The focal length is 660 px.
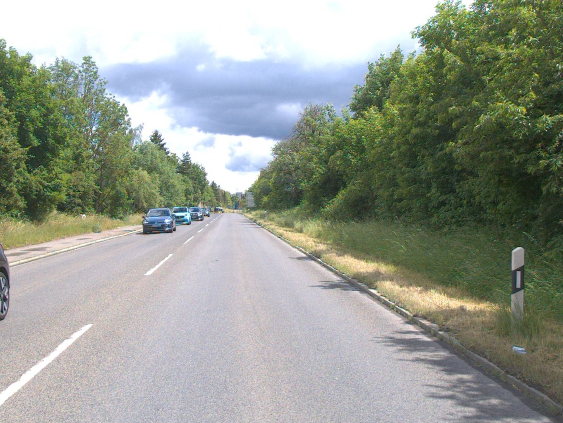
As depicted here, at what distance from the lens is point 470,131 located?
1276cm

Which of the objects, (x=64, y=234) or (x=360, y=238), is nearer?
(x=360, y=238)

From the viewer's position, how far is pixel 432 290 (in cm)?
1131

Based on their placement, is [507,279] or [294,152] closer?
[507,279]

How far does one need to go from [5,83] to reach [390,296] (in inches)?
1300

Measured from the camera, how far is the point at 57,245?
89.5 feet

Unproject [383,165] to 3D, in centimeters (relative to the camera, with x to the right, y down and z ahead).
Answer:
(501, -216, 3241)

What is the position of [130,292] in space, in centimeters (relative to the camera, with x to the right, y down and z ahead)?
(-269, 137, 1158)

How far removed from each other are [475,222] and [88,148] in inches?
1549

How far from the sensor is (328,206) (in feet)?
143

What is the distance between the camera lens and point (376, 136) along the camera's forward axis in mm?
32969

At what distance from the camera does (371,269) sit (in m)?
14.5

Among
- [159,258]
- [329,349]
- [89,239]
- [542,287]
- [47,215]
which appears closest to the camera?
[329,349]

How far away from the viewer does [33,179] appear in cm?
3598

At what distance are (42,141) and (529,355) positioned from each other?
36.0 meters

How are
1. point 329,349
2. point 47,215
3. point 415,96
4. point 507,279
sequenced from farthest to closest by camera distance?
point 47,215
point 415,96
point 507,279
point 329,349

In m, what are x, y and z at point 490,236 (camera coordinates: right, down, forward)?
(5.51, 0.63, 17.70)

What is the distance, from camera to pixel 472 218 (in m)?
19.7

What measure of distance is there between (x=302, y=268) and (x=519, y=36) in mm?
7036

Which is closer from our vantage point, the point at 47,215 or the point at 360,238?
the point at 360,238

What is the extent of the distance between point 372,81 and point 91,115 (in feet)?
78.3

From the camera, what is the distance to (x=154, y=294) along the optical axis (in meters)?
11.3

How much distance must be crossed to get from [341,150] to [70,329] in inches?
1320
